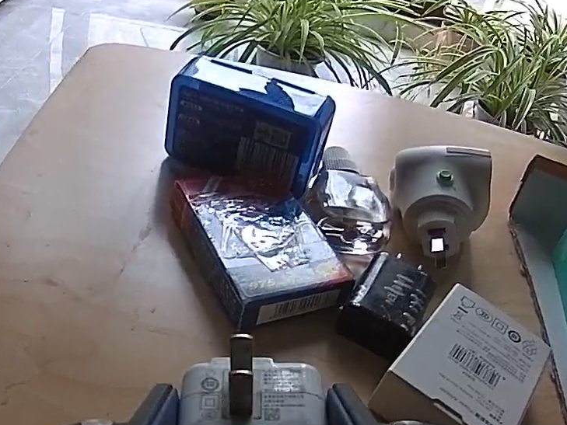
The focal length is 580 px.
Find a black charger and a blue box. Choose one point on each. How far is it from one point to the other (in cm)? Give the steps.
Black charger: at (386, 304), depth ≈ 24.8 cm
Blue box: at (249, 125), depth ≈ 30.2 cm
Offset in the image plane ≈ 10.9 cm
Depth offset = 30.2 − 24.8 = 5.4 cm
Distance = √(offset in the image plane² + depth offset²) = √(10.9² + 5.4²) = 12.2 cm
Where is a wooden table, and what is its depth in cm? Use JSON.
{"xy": [70, 280], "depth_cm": 24.8}
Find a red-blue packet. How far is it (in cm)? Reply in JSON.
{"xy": [264, 249], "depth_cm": 26.1}
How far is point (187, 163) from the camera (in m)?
0.33
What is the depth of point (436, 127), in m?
0.44
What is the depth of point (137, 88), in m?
0.39
